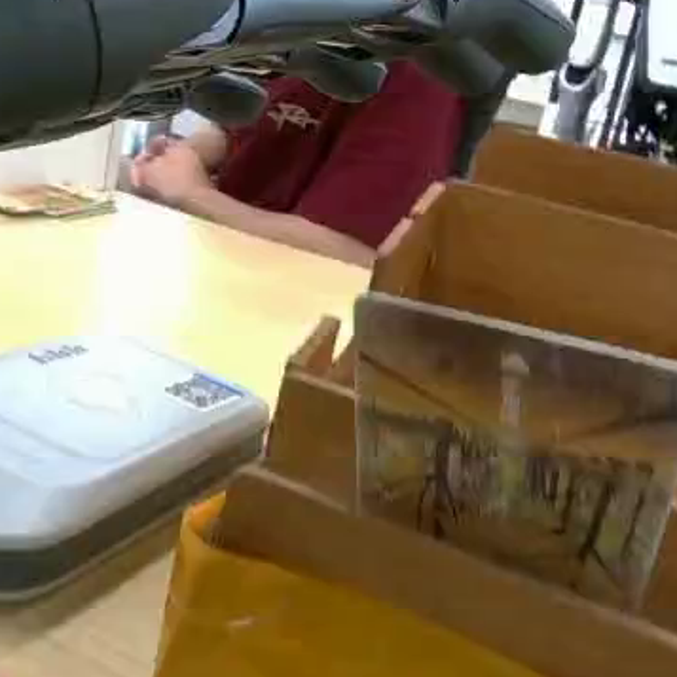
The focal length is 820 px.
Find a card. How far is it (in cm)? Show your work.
Location: (528, 425)
Edge pixels: (357, 412), (674, 491)
Size in pixels = √((674 − 357)² + (491 − 412)²) = 327 px
True size ≈ 5.1 cm
Depth = focal length × true size ÷ size in pixels = 820 × 5.1 ÷ 327 = 12.8 cm
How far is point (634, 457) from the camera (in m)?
0.12
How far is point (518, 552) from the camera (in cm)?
14.0
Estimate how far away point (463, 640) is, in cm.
13.9
